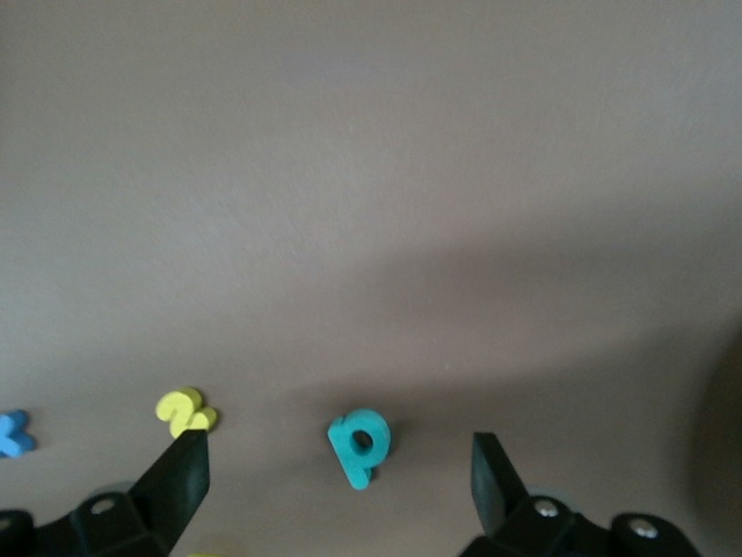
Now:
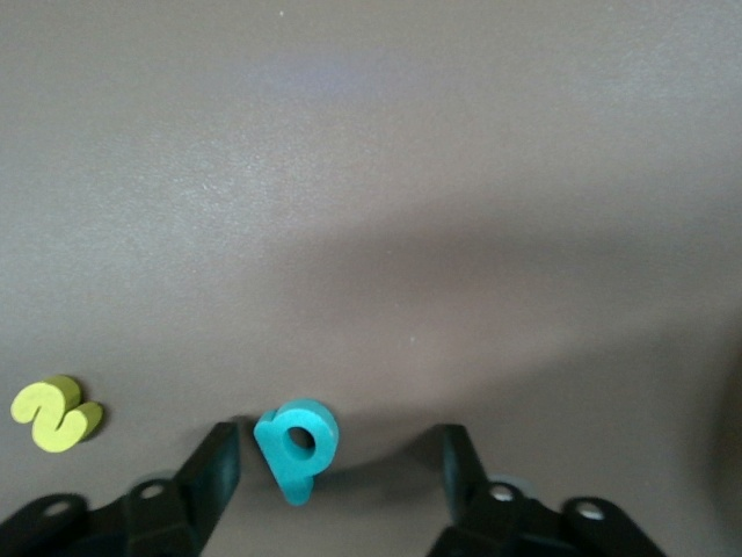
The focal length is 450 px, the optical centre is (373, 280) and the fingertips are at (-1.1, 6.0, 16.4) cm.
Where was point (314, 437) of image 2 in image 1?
[372, 438]
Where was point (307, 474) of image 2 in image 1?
[366, 466]
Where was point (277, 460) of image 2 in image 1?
[345, 455]
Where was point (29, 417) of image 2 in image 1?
[168, 416]
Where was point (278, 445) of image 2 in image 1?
[346, 443]
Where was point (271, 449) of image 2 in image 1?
[340, 447]
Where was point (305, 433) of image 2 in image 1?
[366, 435]
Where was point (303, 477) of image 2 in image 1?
[363, 469]
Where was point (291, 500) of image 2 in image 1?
[355, 486]
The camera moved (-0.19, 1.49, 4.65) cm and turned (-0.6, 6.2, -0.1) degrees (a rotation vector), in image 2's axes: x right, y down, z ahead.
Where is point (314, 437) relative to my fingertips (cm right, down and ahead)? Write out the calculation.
Same point in image 1: (372, 438)
Lens distortion: small
With the camera's turn undone = (372, 438) rotated by (0.6, -6.2, 0.1) degrees = (323, 434)
Disparity in x = 323 − 314 = 9 px, too small to triangulate
Depth ≈ 15.3 cm
Right of the camera = (x − centre x) × depth ÷ focal length = (314 − 373) × 15.3 ÷ 450 = -2.0 cm
Down from the camera = (y − centre y) × depth ÷ focal length = (437 − 280) × 15.3 ÷ 450 = 5.3 cm
Offset = (right, down, depth) − fingertips = (-2.0, 5.3, 15.3) − (-1.1, 6.0, 16.4) = (-0.9, -0.7, -1.1) cm
Between the fingers? yes
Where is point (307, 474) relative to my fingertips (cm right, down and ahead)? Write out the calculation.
Same point in image 1: (366, 466)
Lens distortion: small, but the shift is too small to rely on once the turn is undone
Depth ≈ 14.7 cm
Right of the camera = (x − centre x) × depth ÷ focal length = (307 − 373) × 14.7 ÷ 450 = -2.2 cm
Down from the camera = (y − centre y) × depth ÷ focal length = (474 − 280) × 14.7 ÷ 450 = 6.3 cm
Offset = (right, down, depth) − fingertips = (-2.2, 6.3, 14.7) − (-1.1, 6.0, 16.4) = (-1.1, 0.3, -1.7) cm
Between the fingers? yes
